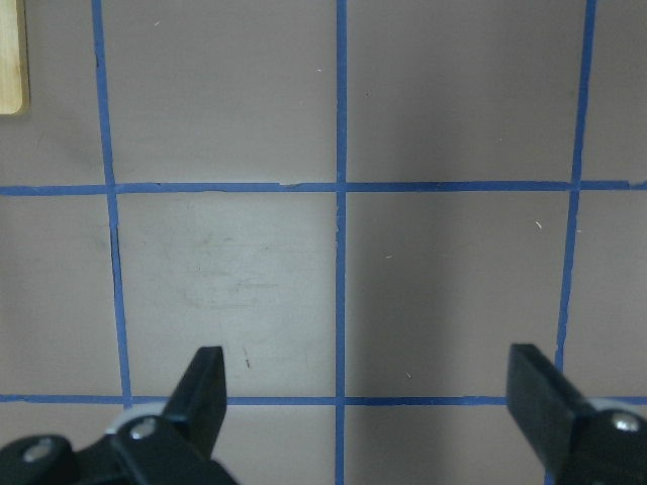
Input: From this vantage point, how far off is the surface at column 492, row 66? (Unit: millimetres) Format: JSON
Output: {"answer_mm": 458}
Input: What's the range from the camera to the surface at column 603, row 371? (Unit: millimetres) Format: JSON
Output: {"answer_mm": 502}
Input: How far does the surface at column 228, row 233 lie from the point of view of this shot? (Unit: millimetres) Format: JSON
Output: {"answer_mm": 486}
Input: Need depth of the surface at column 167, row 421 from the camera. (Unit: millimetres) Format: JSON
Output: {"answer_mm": 97}
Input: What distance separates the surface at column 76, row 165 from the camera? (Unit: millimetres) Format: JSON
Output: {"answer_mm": 475}
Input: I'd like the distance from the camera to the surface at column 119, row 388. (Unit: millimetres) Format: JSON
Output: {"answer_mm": 510}
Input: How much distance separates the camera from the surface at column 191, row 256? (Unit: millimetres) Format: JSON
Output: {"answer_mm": 490}
